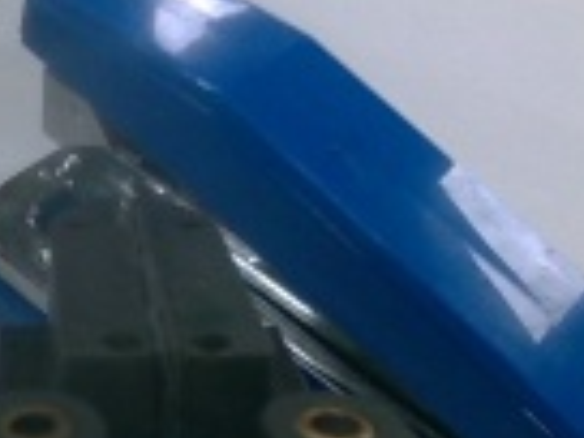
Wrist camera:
camera range to the surface at <191, 392> (millimeters) = 70
range to the surface at <62, 186> (millimeters) = 166
measured depth of the surface at <538, 354> (millimeters) = 125
the surface at <212, 105> camera depth (millimeters) = 131
the surface at <208, 199> depth (from camera) (millimeters) = 138
closer to camera (the surface at <358, 40> vs the surface at <431, 367>) = surface at <431, 367>
the surface at <191, 392> to the surface at <431, 367> dist (millimeters) = 64
